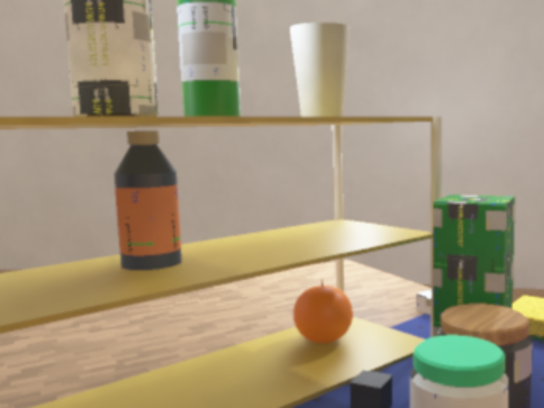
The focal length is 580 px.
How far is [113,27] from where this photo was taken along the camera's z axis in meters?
0.531

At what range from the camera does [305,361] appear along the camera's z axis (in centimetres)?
68.1

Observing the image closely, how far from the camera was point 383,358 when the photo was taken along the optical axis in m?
0.676

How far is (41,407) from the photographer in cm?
60.5

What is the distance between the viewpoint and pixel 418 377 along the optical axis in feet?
1.309

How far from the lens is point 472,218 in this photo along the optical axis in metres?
0.577

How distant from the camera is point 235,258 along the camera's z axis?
601 millimetres

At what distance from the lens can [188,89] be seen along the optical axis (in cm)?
60.4
